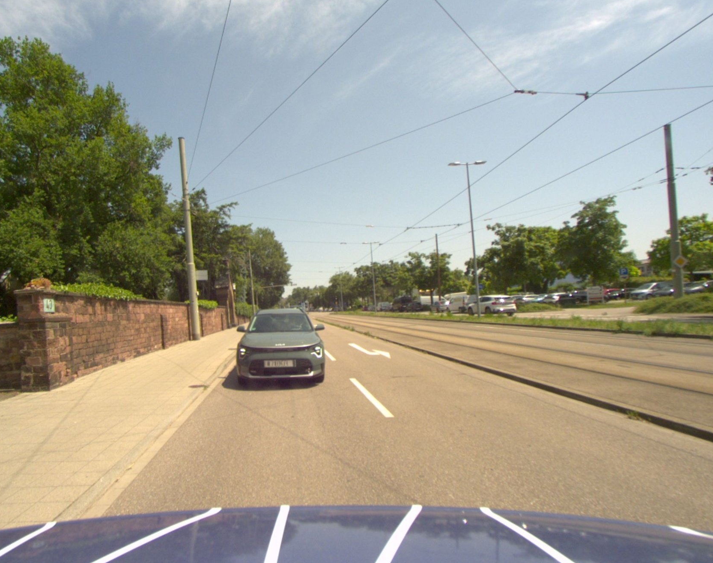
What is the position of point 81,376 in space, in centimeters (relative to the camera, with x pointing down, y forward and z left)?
(228, 827, 668)

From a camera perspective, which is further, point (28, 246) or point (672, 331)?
point (28, 246)

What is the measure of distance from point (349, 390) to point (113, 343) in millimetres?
7236

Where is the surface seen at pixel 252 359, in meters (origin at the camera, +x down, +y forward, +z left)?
(1.49, 7.11, 2.02)

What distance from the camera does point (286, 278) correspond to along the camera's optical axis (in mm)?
72784

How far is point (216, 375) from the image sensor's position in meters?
9.17

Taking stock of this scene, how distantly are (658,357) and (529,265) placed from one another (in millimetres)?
32663

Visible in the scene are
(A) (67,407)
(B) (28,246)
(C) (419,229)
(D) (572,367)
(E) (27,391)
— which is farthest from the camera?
(C) (419,229)

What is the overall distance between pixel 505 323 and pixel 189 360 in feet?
53.5

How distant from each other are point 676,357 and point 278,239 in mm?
67918

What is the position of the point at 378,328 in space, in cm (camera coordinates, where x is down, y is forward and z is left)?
(319, 2684, -121)

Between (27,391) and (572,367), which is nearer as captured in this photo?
(27,391)

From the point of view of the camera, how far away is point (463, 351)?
13.1 m

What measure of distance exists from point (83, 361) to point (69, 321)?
45.5 inches

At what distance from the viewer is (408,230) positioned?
21958mm

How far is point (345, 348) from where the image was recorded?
15454mm

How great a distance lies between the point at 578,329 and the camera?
16.7 metres

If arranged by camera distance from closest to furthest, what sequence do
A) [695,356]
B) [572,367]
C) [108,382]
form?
[108,382] < [572,367] < [695,356]

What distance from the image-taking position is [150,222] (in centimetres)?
2535

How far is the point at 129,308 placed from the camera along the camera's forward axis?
37.5 feet

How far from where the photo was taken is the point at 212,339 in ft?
67.8

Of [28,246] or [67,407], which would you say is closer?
[67,407]

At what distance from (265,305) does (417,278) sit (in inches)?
1150
